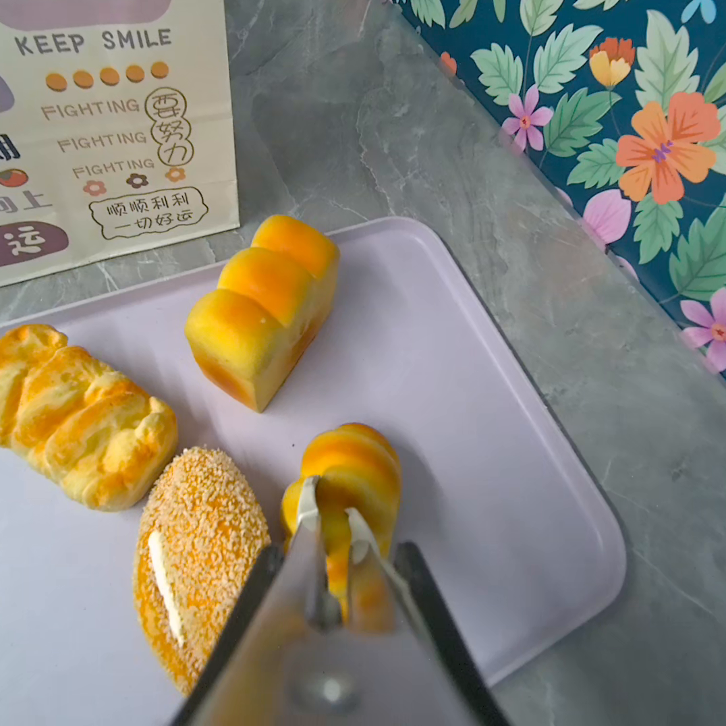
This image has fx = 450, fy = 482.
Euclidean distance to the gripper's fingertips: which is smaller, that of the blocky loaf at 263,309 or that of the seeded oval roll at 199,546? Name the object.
seeded oval roll

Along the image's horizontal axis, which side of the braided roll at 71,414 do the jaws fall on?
right

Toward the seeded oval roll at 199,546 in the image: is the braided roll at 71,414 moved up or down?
down

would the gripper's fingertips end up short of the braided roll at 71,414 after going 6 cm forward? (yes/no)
Yes

